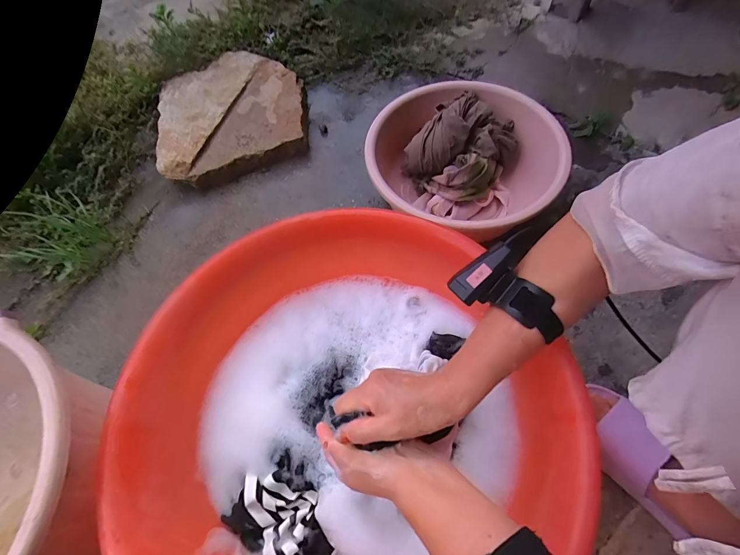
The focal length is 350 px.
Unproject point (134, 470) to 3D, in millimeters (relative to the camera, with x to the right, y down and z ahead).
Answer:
(-263, 216, 395)

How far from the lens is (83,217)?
73.4cm

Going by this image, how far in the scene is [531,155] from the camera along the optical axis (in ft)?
2.286

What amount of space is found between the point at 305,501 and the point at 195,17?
1.354m

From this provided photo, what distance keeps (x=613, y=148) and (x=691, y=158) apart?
0.679m

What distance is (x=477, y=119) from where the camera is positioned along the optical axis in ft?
2.139

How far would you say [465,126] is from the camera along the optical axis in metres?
0.648

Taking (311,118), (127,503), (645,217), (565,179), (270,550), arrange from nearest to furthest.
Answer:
1. (645,217)
2. (127,503)
3. (270,550)
4. (565,179)
5. (311,118)

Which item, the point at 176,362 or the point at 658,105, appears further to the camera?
the point at 658,105

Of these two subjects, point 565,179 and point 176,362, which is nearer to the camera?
point 176,362

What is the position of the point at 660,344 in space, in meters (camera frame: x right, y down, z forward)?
(0.478, 0.111, 0.584)

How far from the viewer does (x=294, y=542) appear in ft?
1.442

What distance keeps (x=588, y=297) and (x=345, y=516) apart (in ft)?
1.206

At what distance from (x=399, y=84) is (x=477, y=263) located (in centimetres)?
79.1

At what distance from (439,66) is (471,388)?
0.919 m

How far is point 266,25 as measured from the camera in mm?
1092

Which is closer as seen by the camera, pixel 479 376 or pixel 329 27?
pixel 479 376

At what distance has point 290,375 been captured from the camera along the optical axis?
0.539 metres

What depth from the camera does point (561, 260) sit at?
31.6 cm

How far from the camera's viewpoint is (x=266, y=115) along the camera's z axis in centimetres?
86.1

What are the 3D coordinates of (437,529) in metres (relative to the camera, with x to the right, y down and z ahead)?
(0.051, 0.191, 0.268)

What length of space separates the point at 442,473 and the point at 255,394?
1.046 feet

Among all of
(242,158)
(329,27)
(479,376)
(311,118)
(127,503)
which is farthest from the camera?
(329,27)
